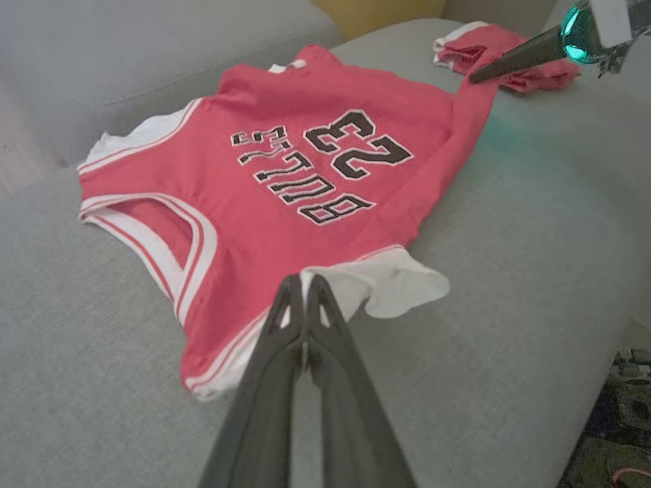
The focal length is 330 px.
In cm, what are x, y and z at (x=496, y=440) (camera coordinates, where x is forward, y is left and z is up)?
(21.3, -11.1, -12.8)

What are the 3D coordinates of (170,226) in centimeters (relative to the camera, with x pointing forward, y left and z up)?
(26.4, 12.7, 1.5)

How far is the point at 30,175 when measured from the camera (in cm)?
79.6

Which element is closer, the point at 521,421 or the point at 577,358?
the point at 521,421

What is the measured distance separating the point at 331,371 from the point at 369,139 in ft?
1.027

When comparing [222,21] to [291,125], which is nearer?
[291,125]

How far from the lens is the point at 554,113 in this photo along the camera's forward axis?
1.456 ft

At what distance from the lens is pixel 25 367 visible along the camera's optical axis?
0.639 feet

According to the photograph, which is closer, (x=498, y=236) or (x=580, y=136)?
(x=498, y=236)

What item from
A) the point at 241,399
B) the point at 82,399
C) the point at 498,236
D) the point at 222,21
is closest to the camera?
the point at 241,399

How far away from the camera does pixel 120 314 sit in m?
0.221

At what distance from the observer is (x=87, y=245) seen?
0.255 metres

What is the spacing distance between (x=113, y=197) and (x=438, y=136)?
32.5 cm

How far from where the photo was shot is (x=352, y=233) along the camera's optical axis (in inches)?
10.58

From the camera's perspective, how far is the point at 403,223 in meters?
0.265

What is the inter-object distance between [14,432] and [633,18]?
536mm

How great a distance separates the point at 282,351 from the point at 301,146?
0.939 ft

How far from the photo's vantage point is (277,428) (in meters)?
0.059

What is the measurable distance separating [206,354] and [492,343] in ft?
0.667

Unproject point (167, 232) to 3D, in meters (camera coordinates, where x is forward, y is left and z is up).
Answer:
(0.260, 0.128, 0.009)

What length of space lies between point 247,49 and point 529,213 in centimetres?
50.8

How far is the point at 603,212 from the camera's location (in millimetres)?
353

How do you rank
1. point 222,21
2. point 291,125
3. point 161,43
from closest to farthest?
point 291,125, point 161,43, point 222,21
